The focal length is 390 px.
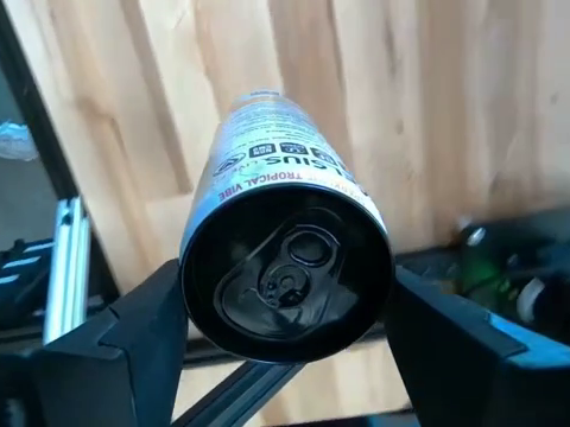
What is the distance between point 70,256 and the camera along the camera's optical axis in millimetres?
298

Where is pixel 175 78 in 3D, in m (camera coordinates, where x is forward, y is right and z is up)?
(0.282, -0.083, 0.101)

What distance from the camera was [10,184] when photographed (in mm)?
1194

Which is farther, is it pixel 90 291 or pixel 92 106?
pixel 90 291

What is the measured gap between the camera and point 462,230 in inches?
13.03

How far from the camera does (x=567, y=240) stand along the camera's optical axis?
1.024ft

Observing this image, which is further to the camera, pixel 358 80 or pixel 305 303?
pixel 358 80

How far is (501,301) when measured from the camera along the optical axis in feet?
1.037

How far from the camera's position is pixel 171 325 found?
0.273 feet

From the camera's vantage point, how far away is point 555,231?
31.6cm

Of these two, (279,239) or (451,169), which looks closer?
(279,239)

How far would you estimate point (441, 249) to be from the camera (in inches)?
13.08

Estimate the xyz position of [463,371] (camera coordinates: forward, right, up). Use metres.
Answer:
(0.073, 0.033, -0.029)

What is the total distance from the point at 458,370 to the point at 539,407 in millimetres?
18

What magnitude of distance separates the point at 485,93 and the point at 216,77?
19.8cm

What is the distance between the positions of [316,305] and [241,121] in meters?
0.075

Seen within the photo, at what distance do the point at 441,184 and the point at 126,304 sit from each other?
290 mm

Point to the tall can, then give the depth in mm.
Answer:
[280, 231], 95 mm
